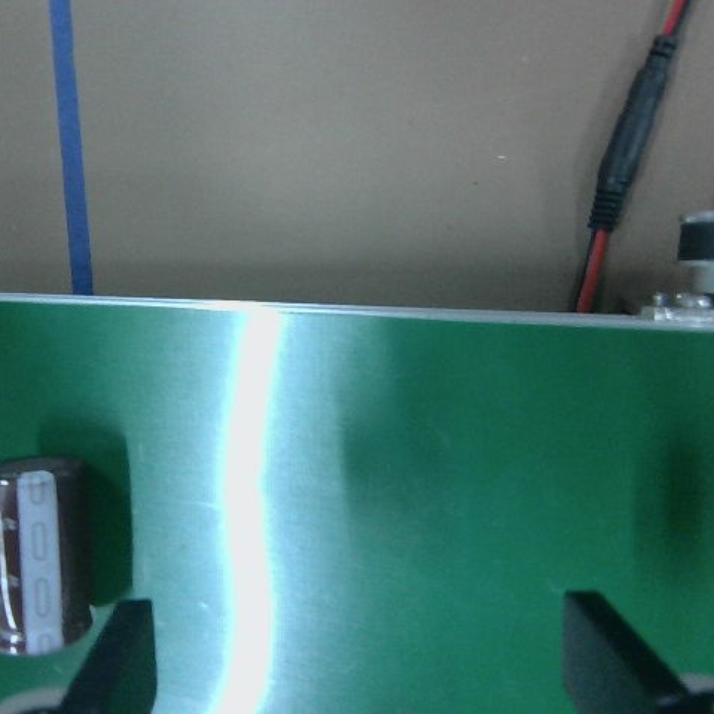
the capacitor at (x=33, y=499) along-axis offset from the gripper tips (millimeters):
40
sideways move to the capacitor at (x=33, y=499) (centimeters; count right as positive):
-9.0
